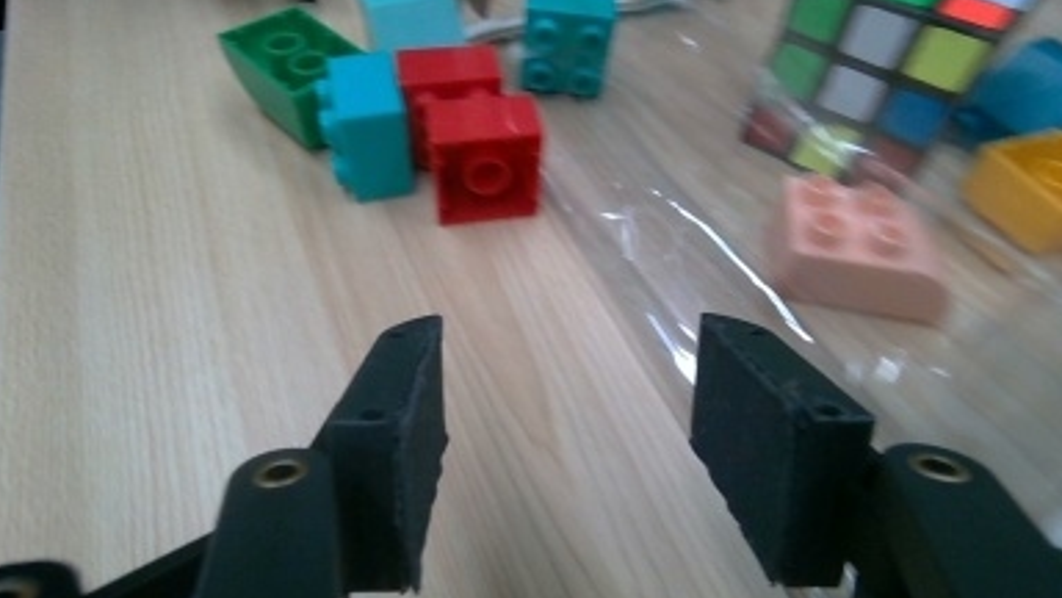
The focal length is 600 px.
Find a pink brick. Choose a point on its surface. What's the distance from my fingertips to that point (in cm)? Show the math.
Where the fingertips would meet: pixel (566, 353), depth ≈ 11.2 cm
Pink brick: pixel (853, 242), depth ≈ 16.1 cm
Forward = object depth - fingertip depth = 16.1 - 11.2 = 4.9 cm
Right of the fingertips ≈ 8.1 cm
Down from the fingertips ≈ -2.7 cm
Straight-line distance = sqrt(forward^2 + right^2 + down^2) = sqrt(4.9^2 + 8.1^2 + (-2.7)^2) = 9.8 cm
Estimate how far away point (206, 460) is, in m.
0.141
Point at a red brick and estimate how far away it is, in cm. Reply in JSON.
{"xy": [479, 123], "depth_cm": 16.6}
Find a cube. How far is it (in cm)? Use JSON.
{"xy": [889, 70], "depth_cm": 17.1}
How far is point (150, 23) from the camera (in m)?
0.249
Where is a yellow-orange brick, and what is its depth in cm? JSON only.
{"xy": [1038, 186], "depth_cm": 17.5}
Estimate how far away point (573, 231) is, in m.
0.187
